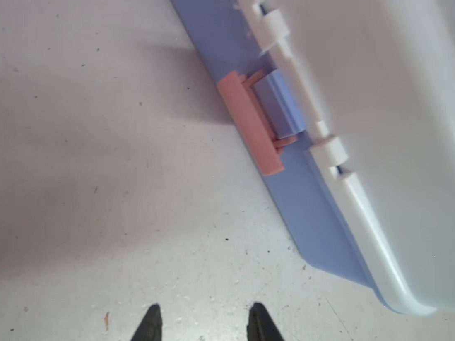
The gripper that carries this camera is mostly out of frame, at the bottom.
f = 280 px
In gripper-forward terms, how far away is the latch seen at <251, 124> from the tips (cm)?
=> 6.2
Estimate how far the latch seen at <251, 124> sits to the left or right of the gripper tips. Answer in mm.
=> right: 24
